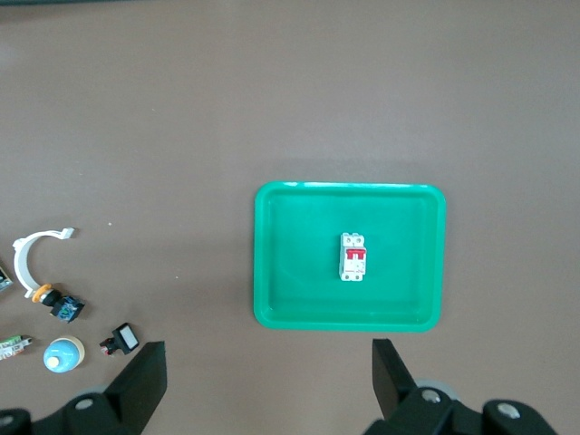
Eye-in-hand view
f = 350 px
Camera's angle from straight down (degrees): 5
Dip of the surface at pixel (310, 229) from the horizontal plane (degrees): 0
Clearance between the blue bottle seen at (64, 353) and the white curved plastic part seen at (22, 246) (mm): 95
